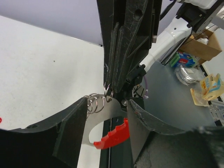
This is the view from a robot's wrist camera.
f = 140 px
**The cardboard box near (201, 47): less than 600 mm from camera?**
No

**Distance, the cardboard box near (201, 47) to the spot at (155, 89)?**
About 42.1 cm

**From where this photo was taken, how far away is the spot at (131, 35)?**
About 13.7 cm

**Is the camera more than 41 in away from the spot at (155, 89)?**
No

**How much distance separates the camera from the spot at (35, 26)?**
About 65.2 cm

